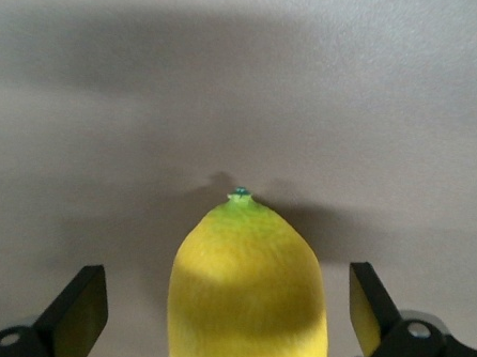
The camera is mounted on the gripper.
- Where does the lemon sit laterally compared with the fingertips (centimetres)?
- 0.8 centimetres right
